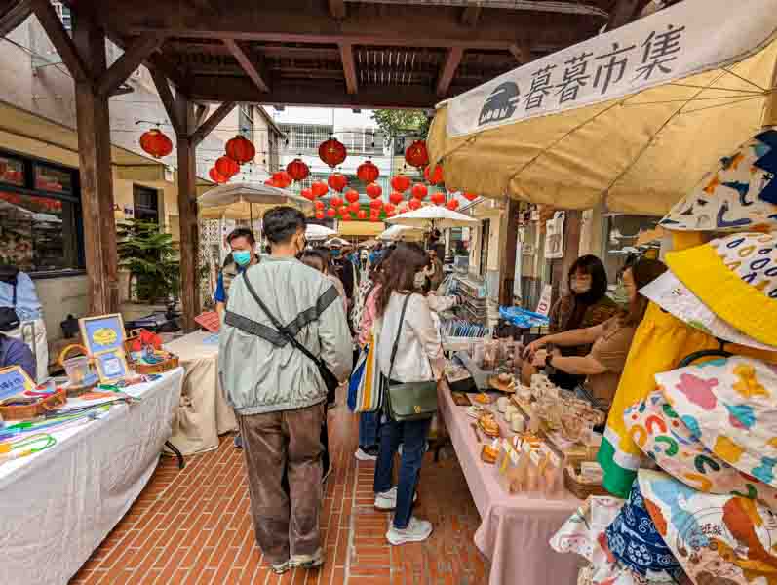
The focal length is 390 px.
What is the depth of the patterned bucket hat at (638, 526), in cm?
110.2
